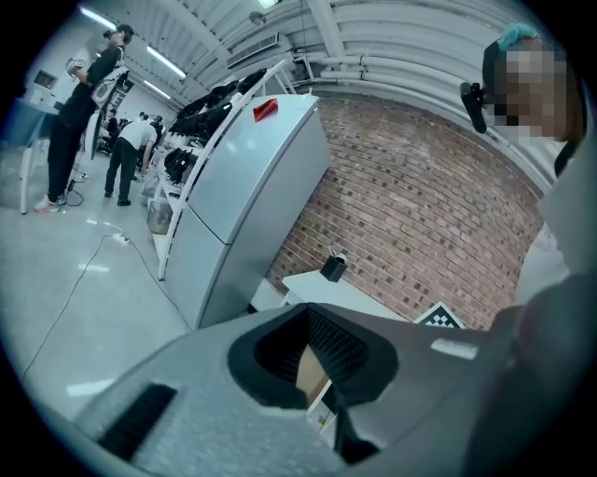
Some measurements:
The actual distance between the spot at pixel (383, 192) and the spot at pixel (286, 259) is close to 91.9 centimetres.
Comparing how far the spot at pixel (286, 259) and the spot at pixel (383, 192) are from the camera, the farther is the spot at pixel (286, 259).
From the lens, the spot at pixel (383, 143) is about 96.8 centimetres away.
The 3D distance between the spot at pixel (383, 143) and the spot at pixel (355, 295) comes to 122.0 centimetres.
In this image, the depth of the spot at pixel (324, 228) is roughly 106.7 centimetres.
